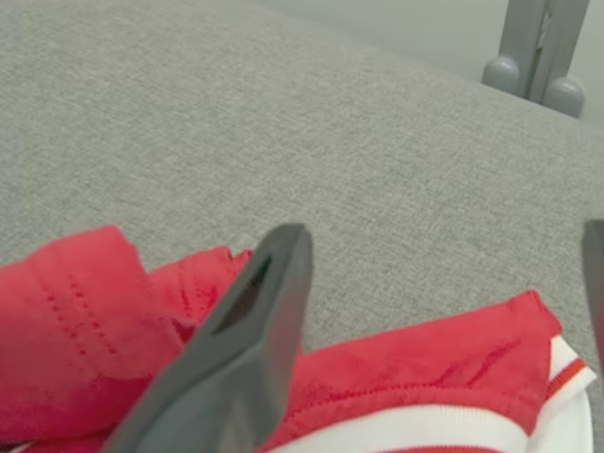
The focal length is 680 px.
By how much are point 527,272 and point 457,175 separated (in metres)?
0.07

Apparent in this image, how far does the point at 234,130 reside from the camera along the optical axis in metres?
0.34

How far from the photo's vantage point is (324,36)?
1.406ft

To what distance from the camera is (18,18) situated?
418 millimetres

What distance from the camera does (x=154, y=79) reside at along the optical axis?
37.1 centimetres

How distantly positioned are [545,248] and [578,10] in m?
0.41

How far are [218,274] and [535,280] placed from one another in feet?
0.41

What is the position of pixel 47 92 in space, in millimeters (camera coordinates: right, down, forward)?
(-123, -67, 359)

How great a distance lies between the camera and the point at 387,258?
274 millimetres

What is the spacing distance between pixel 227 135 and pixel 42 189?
3.27 inches

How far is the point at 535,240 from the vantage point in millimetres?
285

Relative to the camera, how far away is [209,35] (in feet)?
1.37

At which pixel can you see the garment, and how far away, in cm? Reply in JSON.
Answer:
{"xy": [423, 398], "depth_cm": 17.9}

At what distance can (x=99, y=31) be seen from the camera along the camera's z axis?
40.9 cm

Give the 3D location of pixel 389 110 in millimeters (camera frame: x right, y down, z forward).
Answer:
(47, -62, 358)
